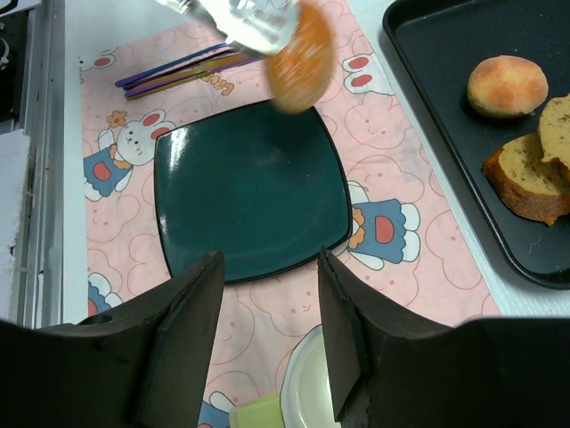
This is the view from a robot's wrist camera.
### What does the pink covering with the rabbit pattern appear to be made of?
Fabric or a similar sheet material

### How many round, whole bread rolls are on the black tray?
One bread roll

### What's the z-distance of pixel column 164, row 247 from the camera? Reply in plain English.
The depth is 13.1 inches.

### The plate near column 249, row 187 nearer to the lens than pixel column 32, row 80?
yep

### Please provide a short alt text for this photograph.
A robotic gripper is positioned above a table with a dark plate, a patterned pink cloth and a tray of baked goods.

